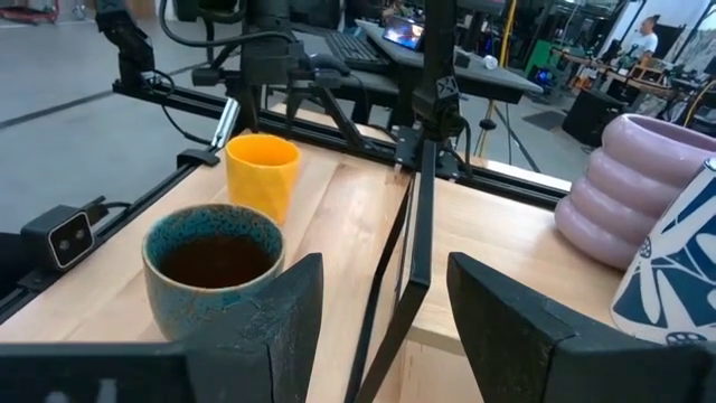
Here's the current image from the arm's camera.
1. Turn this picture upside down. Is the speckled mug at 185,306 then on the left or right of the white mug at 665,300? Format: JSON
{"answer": "right"}
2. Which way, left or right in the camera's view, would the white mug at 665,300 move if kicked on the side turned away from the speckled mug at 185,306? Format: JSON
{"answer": "left"}
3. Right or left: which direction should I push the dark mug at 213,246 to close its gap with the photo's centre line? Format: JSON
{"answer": "right"}
